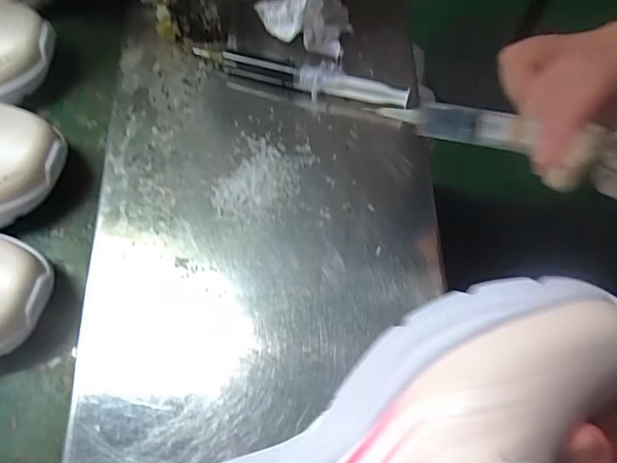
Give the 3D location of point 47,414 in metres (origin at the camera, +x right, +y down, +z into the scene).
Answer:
(-0.169, 0.120, 0.327)

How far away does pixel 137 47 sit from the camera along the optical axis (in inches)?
16.65

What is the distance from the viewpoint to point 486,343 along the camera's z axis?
0.642 ft

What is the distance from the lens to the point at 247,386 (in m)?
0.30

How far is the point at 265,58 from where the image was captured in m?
0.40

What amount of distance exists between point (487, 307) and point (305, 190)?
18.3cm

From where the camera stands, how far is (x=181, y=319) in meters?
0.33

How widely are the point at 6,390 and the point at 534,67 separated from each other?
1.216 ft

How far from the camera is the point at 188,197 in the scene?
36.0 cm

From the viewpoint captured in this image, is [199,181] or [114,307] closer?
[114,307]

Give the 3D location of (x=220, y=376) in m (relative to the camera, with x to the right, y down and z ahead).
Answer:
(-0.053, 0.090, 0.308)

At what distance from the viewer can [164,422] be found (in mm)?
295

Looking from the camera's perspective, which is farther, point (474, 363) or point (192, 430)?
point (192, 430)

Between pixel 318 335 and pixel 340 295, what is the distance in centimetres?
3.0

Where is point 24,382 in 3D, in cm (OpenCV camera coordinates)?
(-18.8, 10.1, 33.6)

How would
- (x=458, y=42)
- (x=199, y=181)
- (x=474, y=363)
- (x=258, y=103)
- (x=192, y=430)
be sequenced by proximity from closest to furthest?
(x=474, y=363), (x=192, y=430), (x=199, y=181), (x=258, y=103), (x=458, y=42)

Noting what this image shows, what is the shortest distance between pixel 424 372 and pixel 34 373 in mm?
272

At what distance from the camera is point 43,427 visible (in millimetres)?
323

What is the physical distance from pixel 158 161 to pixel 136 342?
0.434ft

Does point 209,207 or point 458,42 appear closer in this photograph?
point 209,207

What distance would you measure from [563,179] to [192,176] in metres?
0.24

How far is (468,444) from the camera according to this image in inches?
6.95

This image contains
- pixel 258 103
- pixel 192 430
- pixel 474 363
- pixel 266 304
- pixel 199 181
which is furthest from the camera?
pixel 258 103
